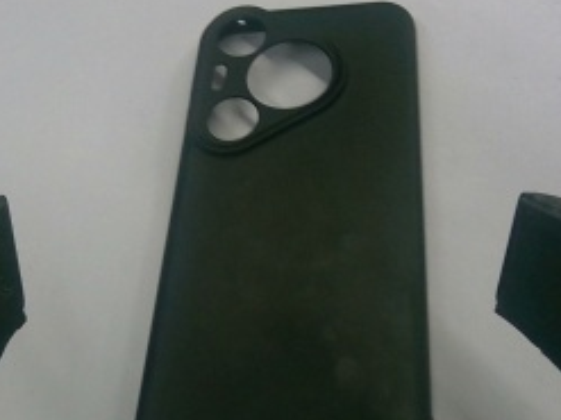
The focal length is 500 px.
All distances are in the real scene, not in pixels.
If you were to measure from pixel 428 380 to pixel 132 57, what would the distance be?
6.32 inches

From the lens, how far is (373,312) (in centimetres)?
13.7

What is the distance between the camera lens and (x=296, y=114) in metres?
0.17

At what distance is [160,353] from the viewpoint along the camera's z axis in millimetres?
137

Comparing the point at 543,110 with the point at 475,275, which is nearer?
the point at 475,275

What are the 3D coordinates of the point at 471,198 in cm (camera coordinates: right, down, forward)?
(5.8, -0.3, 15.8)

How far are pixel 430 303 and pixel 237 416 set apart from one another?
0.06 meters

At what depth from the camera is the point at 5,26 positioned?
21.8 centimetres

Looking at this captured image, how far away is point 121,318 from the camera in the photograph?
15.2 centimetres

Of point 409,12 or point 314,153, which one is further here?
point 409,12

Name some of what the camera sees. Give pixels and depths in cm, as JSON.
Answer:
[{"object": "case", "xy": [300, 257], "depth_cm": 14.5}]

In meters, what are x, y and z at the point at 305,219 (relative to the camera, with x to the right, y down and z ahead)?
(0.007, 0.003, 0.150)

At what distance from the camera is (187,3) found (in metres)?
0.21

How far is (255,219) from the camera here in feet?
0.50

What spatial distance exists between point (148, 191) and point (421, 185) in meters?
0.09

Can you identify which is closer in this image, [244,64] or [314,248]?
[314,248]

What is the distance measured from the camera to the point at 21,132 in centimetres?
19.0

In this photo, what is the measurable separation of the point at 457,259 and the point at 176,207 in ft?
0.28
